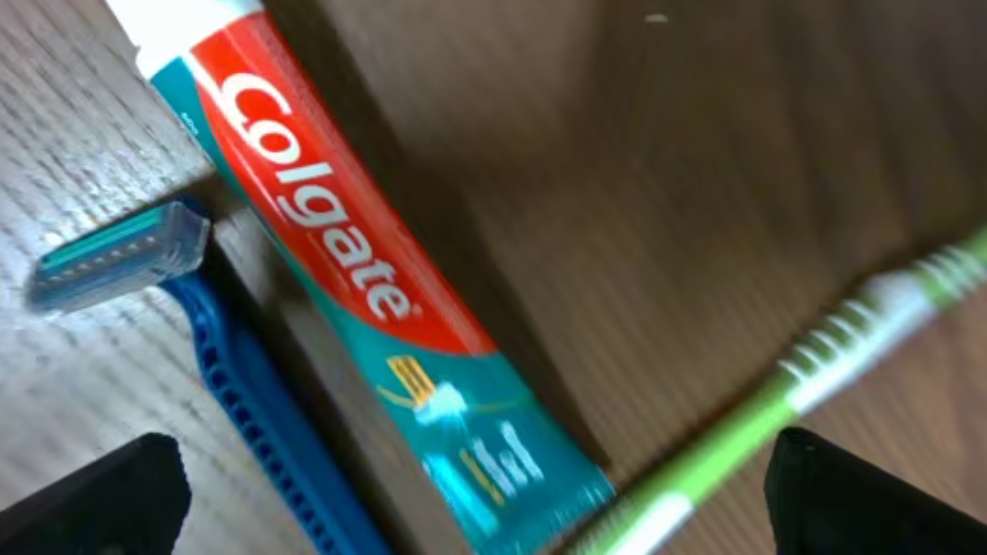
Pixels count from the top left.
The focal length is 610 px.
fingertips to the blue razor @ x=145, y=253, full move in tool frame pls Left 5.2 cm, up 2.7 cm and forward 2.0 cm
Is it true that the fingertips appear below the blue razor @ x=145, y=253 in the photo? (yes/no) Yes
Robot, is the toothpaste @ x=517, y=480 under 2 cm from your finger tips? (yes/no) No
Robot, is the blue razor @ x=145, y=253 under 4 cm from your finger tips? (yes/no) No
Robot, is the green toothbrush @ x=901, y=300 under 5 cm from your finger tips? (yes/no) No
